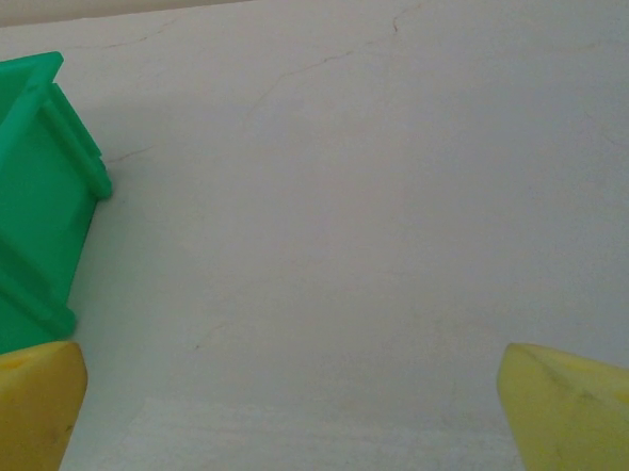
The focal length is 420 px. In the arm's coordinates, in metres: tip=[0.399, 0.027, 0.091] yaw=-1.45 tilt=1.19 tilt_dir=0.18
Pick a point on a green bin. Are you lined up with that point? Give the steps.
Green bin: pixel (11, 237)
Where the gripper would land if lowered vertically: (321, 446)
Error right in the image ≈ -0.117 m
Error up in the image ≈ 0.066 m
Image right, in the arm's axes = (cos(yaw), sin(yaw)) = (cos(-1.45), sin(-1.45)) = (0.121, -0.993)
Image up, in the arm's axes = (-sin(yaw), cos(yaw)) = (0.993, 0.121)
Move = error right × image right + error up × image up = -0.117 × (0.121, -0.993) + 0.066 × (0.993, 0.121) = (0.051, 0.124) m
New position = tip + move = (0.399, 0.027) + (0.051, 0.124) = (0.450, 0.151) m
Length of the move = √(0.051² + 0.124²) = 0.134 m
Lined up (within 0.02 m)? 0.134 ≥ 0.02, so no
